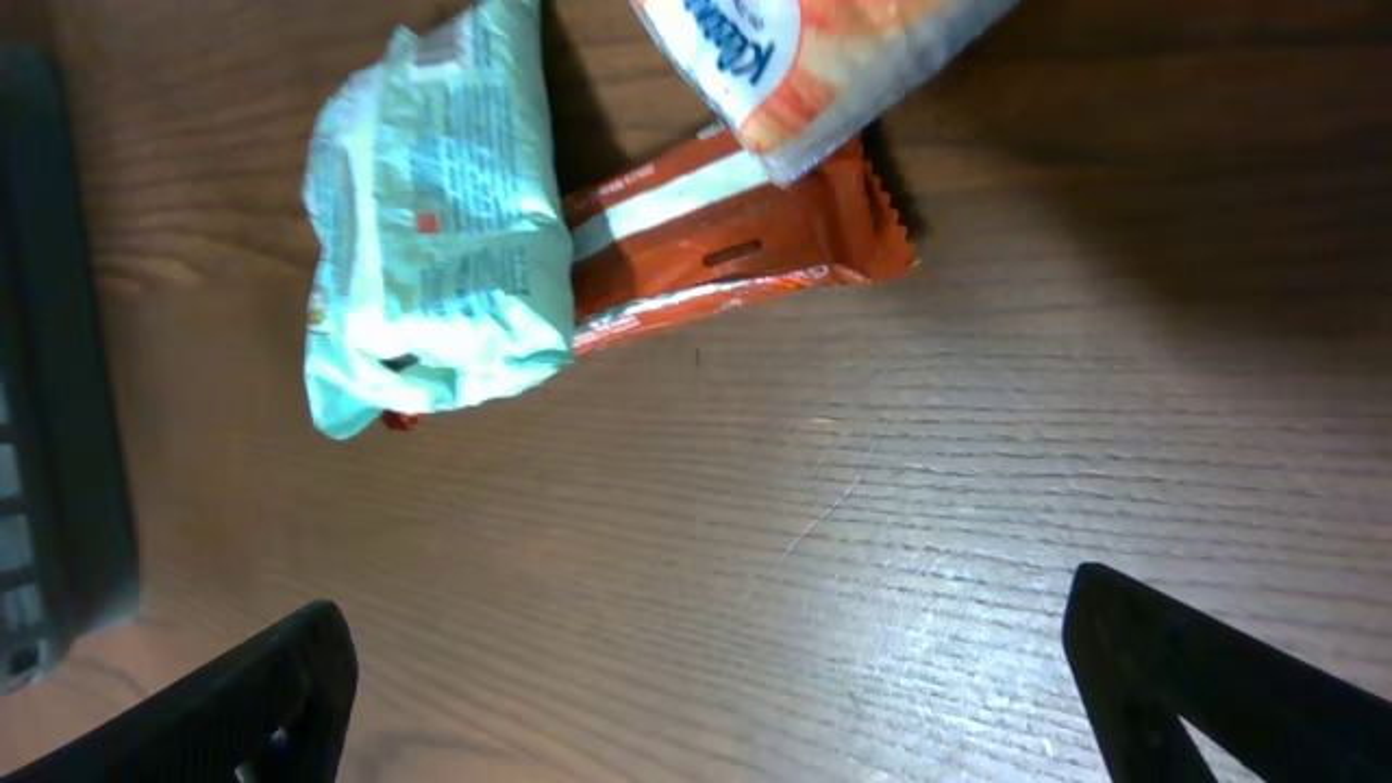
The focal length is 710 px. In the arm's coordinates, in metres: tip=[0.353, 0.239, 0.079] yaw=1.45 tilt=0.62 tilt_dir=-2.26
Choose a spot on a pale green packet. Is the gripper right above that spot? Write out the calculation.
Pale green packet: at (442, 303)
Spot straight below the gripper: (881, 500)
Offset right in the image ≈ -0.084 m
Offset up in the image ≈ 0.046 m
Image right, in the arm's axes = (cos(yaw), sin(yaw)) = (cos(1.45), sin(1.45)) = (0.121, 0.993)
Image up, in the arm's axes = (-sin(yaw), cos(yaw)) = (-0.993, 0.121)
Move = offset right × image right + offset up × image up = -0.084 × (0.121, 0.993) + 0.046 × (-0.993, 0.121) = (-0.056, -0.078) m
New position = tip + move = (0.353, 0.239) + (-0.056, -0.078) = (0.297, 0.161) m
Length of the move = √((-0.056)² + (-0.078)²) = 0.096 m
Lined up (within 0.02 m)? 0.096 ≥ 0.02, so no
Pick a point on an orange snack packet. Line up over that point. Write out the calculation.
Orange snack packet: at (703, 240)
Spot straight below the gripper: (881, 500)
Offset right in the image ≈ -0.037 m
Offset up in the image ≈ 0.061 m
Image right, in the arm's axes = (cos(yaw), sin(yaw)) = (cos(1.45), sin(1.45)) = (0.121, 0.993)
Image up, in the arm's axes = (-sin(yaw), cos(yaw)) = (-0.993, 0.121)
Move = offset right × image right + offset up × image up = -0.037 × (0.121, 0.993) + 0.061 × (-0.993, 0.121) = (-0.065, -0.029) m
New position = tip + move = (0.353, 0.239) + (-0.065, -0.029) = (0.288, 0.210) m
Length of the move = √((-0.065)² + (-0.029)²) = 0.071 m
Lined up before the move (within 0.02 m)? 0.071 ≥ 0.02, so no
